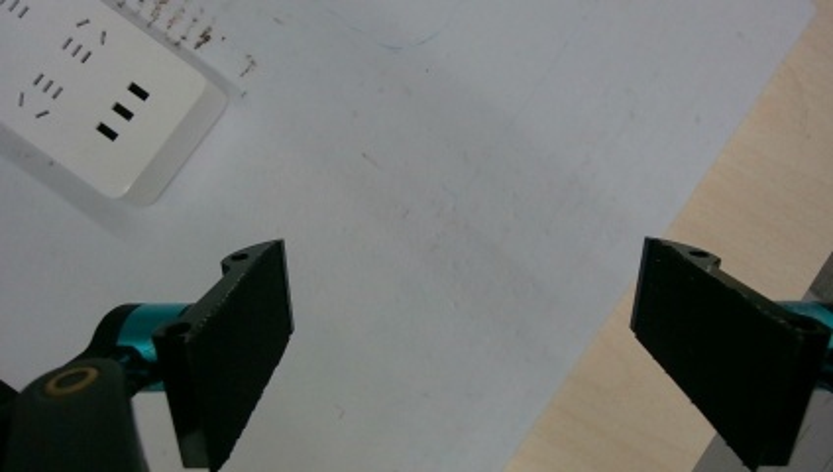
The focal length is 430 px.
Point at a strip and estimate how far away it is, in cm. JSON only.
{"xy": [93, 93], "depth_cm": 23.1}
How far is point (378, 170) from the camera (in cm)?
26.2
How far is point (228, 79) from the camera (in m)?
0.263
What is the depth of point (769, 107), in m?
0.273
